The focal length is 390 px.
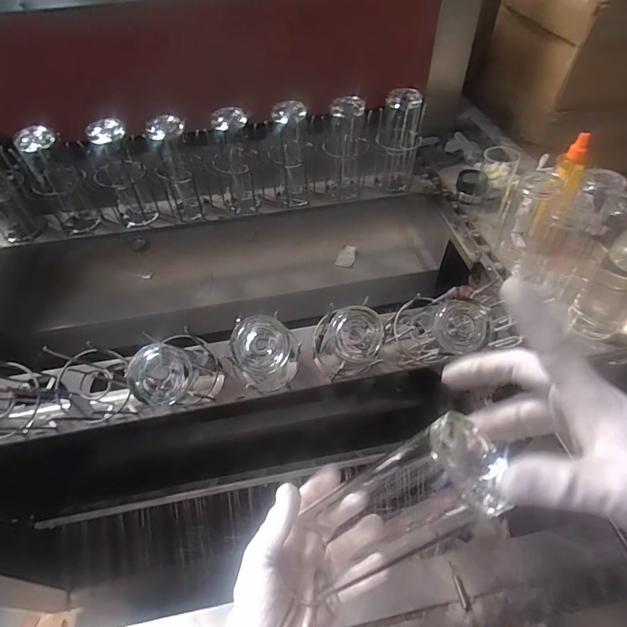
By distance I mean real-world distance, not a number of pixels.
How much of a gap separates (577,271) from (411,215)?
43.8 cm

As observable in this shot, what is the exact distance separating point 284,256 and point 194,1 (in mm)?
608

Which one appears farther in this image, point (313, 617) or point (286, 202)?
point (286, 202)

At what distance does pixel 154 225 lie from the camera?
2.731 feet

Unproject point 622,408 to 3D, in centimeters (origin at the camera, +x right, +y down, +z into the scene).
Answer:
(17.4, 5.3, 22.1)

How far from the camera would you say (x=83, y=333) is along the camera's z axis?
34.54 inches

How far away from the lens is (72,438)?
89.4 centimetres

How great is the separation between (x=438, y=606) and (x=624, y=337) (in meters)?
0.547

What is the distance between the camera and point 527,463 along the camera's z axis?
0.208 m

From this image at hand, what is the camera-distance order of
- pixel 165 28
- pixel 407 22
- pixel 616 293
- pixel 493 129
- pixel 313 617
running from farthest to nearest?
pixel 493 129 > pixel 407 22 > pixel 165 28 > pixel 616 293 > pixel 313 617

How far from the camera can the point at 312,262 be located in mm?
1040

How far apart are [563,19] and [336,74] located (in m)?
0.557

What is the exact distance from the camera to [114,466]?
3.267 ft

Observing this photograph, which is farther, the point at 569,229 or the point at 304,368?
the point at 569,229

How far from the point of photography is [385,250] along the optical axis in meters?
1.052

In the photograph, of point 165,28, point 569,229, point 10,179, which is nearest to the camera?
point 569,229

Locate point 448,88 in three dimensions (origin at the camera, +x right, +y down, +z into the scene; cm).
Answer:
(37.8, -62.8, 110.0)

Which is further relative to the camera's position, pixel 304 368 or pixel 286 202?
pixel 286 202

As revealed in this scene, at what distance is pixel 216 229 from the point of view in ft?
3.610

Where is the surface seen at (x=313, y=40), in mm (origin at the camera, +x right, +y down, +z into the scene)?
(-1, -746, 1073)

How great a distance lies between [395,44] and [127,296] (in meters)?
0.961

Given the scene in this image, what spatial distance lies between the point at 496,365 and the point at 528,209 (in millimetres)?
648

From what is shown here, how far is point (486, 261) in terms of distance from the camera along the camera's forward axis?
778 millimetres
